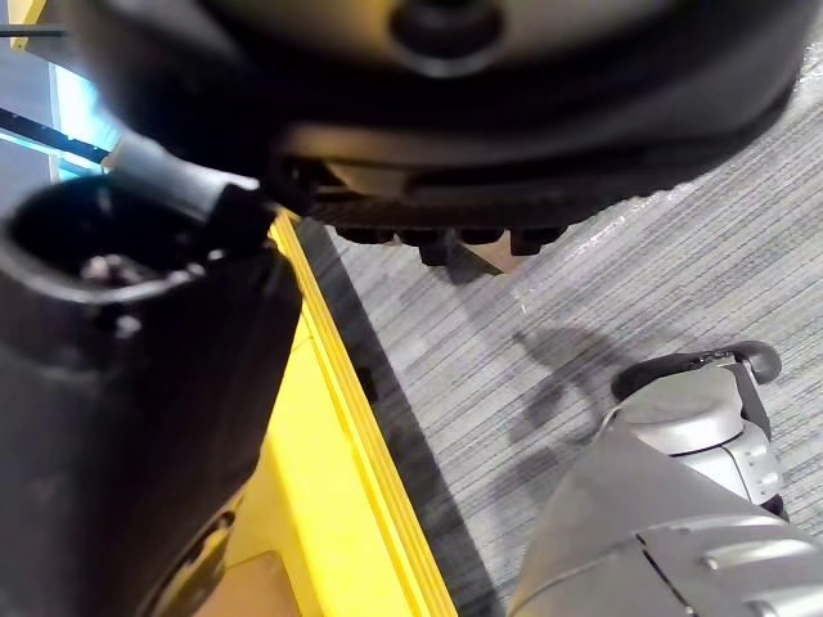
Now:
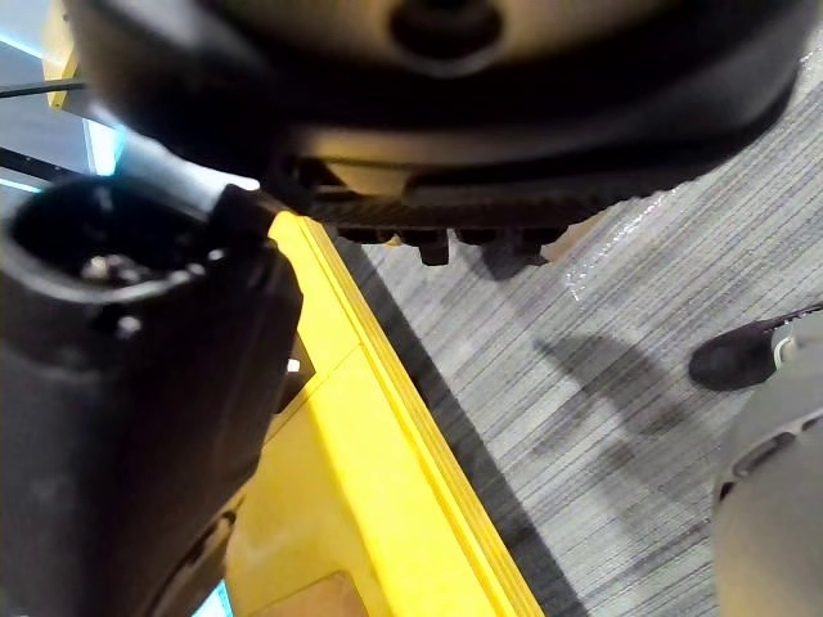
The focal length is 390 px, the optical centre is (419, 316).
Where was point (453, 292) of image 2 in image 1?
[412, 290]
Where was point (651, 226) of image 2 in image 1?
[598, 251]
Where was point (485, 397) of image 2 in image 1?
[431, 394]
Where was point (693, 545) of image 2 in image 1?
hidden
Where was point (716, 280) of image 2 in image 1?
[648, 310]
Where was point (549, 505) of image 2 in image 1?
[478, 500]
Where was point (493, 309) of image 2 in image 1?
[448, 311]
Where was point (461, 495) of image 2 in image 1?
[390, 490]
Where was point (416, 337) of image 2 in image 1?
[372, 330]
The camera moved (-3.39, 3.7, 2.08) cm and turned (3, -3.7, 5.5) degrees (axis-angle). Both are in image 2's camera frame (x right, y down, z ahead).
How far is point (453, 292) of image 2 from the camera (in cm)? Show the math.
Same point in image 1: (412, 290)
Lens distortion: small
Corrected for the turn = (412, 290) rotated by (-3, 3.7, -5.5) degrees = (436, 310)
Shift in y = 310 − 292 = 18 px
Pixels from centre = 310 − 316 = -6 px
Depth = (focal length × move down − pixels from centre × move ahead) ÷ shift = (390 × 3.7 − (-6) × 2.08) ÷ 18 = (1443 − (-12.48)) ÷ 18 = 1455.48 ÷ 18 = 80.9 cm
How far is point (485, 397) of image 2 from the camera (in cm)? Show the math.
Same point in image 1: (431, 394)
Lens distortion: small
Corrected for the turn = (431, 394) rotated by (-3, 3.7, -5.5) degrees = (465, 413)
Shift in x = 465 − 485 = -20 px
Pixels from centre = 465 − 419 = 46 px
Depth = (focal length × move right − pixels from centre × move ahead) ÷ shift = (390 × (-3.39) − 46 × 2.08) ÷ (-20) = (-1322.1 − 95.68) ÷ (-20) = -1417.78 ÷ (-20) = 70.9 cm
